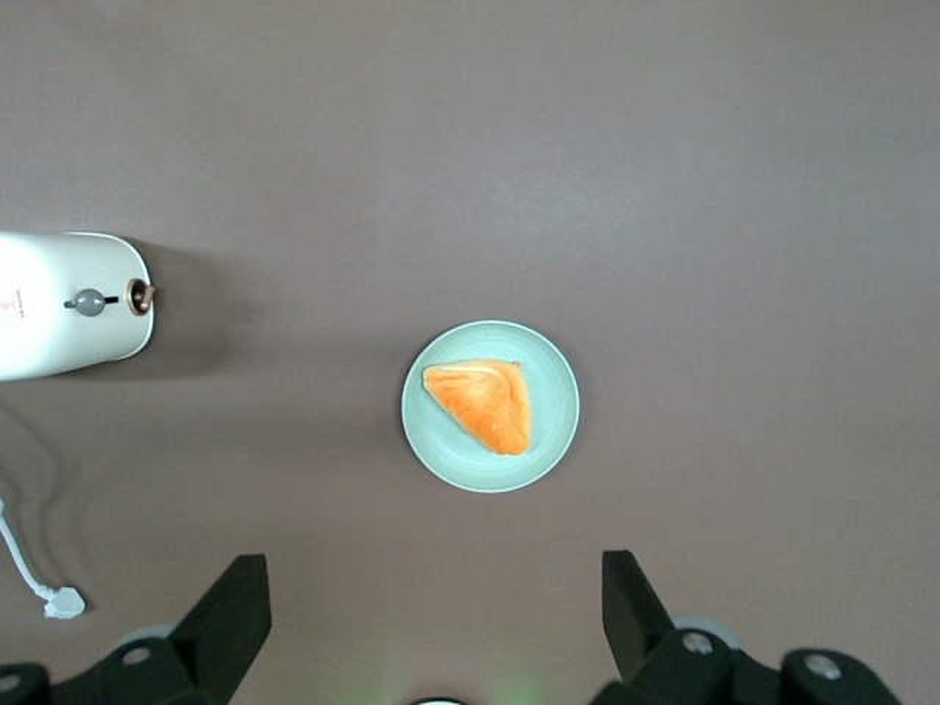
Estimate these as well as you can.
The width of the pastry wedge is 10.1 cm.
From the lens, the green plate is about 65.5 cm away.
The pastry wedge has a depth from the camera of 61.9 cm.
